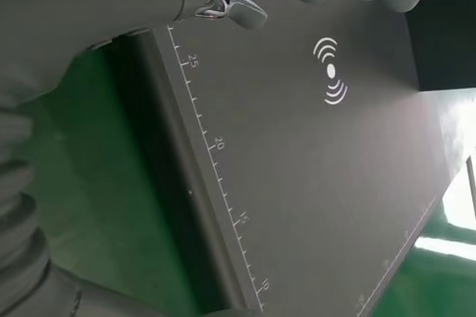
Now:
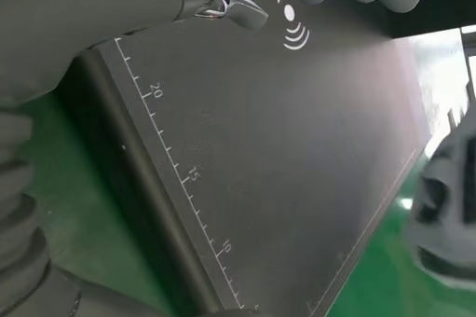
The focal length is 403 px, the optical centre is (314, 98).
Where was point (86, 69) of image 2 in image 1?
[168, 124]
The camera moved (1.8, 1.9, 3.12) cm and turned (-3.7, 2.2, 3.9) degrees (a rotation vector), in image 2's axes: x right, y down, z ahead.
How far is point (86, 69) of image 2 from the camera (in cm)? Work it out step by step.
Match in image 1: (168, 124)
Lens distortion: small
Without the rotation = (168, 124) rotated by (3.7, -2.2, -3.9) degrees = (152, 109)
Disparity in x = 152 - 86 = 66 px
Pixels from centre = 152 - 314 = -162 px
Depth = (focal length · move right - pixels from centre · move ahead) / disparity = (403 · 1.8 - (-162) · 3.12) / 66 = (725.4 - (-505.44)) / 66 = 1230.84 / 66 = 18.6 cm
